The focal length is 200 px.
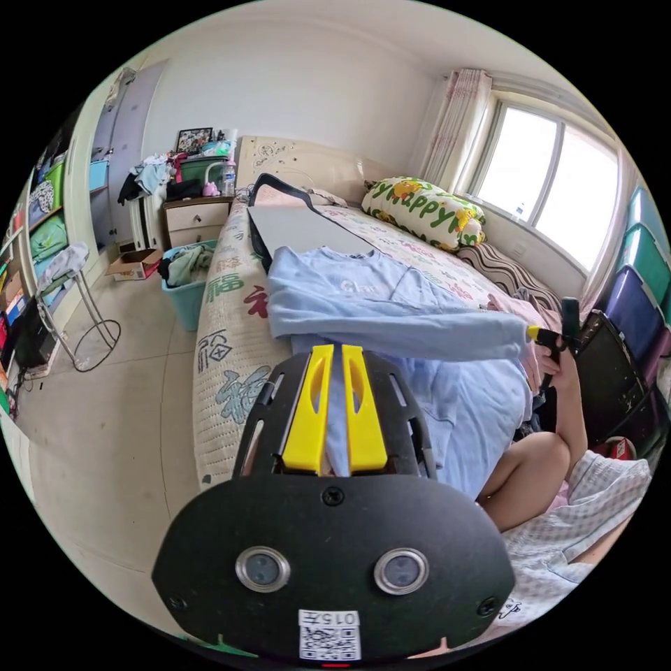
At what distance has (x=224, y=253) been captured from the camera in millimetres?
551

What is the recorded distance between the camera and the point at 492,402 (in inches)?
11.56

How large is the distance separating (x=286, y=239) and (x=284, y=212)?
0.61 m

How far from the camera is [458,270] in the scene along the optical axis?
3.258ft

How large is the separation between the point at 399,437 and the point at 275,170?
2.35 meters

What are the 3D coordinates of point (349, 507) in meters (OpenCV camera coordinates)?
(0.003, 0.045, 0.042)

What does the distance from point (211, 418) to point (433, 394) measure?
30.4 centimetres

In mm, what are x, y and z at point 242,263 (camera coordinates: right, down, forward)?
(-274, -226, 497)

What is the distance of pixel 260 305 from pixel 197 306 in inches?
26.33

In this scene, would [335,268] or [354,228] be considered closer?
[335,268]

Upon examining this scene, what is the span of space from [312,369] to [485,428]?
12.93 inches

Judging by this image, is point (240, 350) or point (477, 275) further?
point (477, 275)

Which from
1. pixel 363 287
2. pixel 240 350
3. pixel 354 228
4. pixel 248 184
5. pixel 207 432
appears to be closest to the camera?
pixel 207 432

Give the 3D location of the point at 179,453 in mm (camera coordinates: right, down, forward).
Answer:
(-561, 398, 488)

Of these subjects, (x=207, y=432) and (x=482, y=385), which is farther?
(x=482, y=385)

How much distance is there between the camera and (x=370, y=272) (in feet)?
1.82

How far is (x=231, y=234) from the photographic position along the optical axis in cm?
68.2

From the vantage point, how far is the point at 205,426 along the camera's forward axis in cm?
20.0

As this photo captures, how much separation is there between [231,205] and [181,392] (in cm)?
145.3

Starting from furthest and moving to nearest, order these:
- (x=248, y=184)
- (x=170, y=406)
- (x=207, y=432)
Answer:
(x=248, y=184) → (x=170, y=406) → (x=207, y=432)

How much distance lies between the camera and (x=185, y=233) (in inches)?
46.28

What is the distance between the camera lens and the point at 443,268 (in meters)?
0.91

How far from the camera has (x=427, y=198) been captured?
128.3 cm
